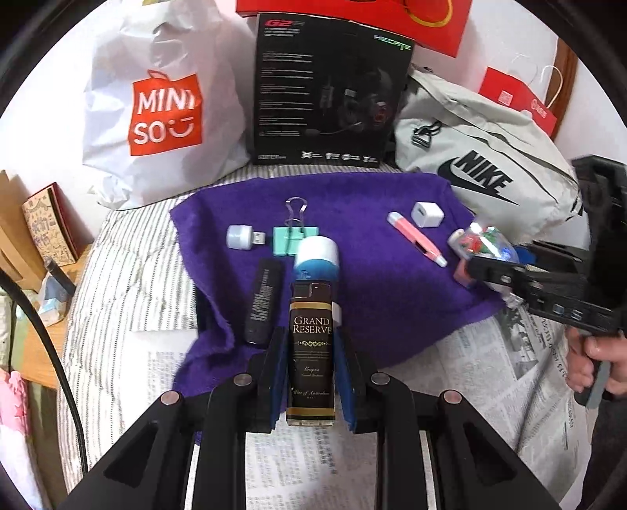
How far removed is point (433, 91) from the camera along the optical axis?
0.229m

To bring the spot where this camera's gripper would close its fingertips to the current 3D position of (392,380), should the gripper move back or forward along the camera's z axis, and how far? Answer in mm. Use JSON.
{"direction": "back", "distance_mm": 55}

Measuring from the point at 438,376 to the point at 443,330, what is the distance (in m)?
0.044

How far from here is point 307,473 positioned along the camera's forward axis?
0.122 meters

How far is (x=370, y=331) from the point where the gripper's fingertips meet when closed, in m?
0.078

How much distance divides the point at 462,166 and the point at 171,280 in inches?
16.07

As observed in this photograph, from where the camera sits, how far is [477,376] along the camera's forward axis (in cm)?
17.1

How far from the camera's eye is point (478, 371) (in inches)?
6.87

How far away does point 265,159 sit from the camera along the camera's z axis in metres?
0.320

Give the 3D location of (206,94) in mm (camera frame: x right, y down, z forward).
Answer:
(-98, -169, 167)

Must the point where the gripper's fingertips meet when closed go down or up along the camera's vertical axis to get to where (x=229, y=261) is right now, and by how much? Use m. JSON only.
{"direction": "up", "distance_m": 0.045}

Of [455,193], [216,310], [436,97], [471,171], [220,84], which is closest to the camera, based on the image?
[216,310]

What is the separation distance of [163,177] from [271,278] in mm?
186

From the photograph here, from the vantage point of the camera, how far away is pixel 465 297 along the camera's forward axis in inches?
8.53

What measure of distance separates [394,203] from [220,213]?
0.703 feet

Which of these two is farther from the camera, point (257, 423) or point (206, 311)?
point (206, 311)

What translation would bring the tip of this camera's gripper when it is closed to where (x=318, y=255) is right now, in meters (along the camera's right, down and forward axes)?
(0.007, -0.048, 0.055)

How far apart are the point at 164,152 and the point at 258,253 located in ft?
0.510

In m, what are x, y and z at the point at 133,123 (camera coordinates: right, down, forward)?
(-0.181, -0.153, 0.162)

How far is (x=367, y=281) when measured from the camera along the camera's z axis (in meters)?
0.218

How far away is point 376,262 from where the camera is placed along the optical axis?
232mm

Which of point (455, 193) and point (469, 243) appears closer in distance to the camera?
point (469, 243)

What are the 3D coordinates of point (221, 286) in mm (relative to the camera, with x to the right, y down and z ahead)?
(-73, 12, 190)

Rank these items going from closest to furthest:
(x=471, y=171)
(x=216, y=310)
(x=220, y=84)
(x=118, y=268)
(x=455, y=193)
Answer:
(x=216, y=310), (x=220, y=84), (x=118, y=268), (x=471, y=171), (x=455, y=193)

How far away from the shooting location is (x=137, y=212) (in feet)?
0.829

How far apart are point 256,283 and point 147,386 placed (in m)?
0.125
